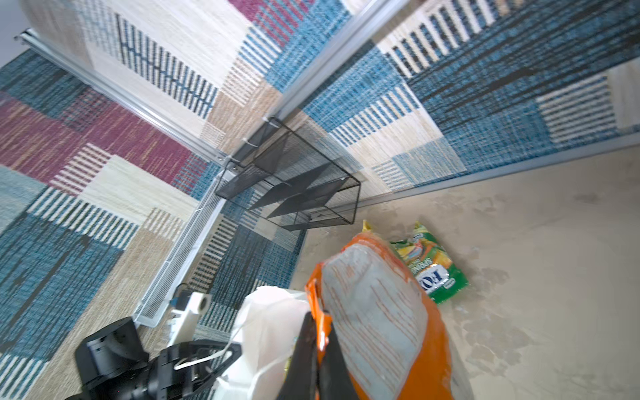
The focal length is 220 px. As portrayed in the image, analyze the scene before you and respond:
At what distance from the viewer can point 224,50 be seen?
0.447 meters

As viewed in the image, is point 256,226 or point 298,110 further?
point 256,226

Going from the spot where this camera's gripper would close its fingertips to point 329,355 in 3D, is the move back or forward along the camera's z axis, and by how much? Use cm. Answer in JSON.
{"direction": "back", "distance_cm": 2.5}

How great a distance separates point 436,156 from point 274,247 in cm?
65.2

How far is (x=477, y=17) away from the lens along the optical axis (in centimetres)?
30.1

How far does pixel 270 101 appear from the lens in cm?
53.0

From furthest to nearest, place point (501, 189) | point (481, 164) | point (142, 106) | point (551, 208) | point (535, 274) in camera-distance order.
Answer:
point (142, 106)
point (481, 164)
point (501, 189)
point (551, 208)
point (535, 274)

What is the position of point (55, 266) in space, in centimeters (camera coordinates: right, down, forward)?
(-63.6, 15.8, 54.8)

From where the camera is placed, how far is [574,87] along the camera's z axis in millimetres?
328

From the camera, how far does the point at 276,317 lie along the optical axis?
1.297 ft

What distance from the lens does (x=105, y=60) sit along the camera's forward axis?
0.578 m

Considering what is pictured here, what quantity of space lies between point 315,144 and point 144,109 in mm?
549

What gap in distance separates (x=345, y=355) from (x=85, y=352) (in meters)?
0.437

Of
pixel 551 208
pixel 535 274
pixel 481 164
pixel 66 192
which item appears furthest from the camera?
pixel 66 192

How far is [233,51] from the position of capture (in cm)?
44.5

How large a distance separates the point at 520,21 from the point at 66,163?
0.978 metres

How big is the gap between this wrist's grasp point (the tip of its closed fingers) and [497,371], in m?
0.384

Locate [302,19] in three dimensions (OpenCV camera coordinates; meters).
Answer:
(-0.022, -0.268, 0.363)

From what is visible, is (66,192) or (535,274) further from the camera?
(66,192)

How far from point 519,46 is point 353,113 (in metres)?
0.274

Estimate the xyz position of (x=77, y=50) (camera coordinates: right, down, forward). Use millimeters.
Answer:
(-616, -355, 579)

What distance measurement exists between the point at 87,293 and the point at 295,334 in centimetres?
57.5

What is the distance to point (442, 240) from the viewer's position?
46.9 cm

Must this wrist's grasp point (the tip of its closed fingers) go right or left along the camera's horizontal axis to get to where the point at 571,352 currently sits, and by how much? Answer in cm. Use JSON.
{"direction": "right", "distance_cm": 31.6}

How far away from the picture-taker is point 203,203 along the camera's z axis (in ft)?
2.449

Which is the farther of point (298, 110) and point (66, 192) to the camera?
point (66, 192)

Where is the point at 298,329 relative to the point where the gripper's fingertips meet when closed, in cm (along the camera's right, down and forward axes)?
(-3.0, 16.8, 30.5)
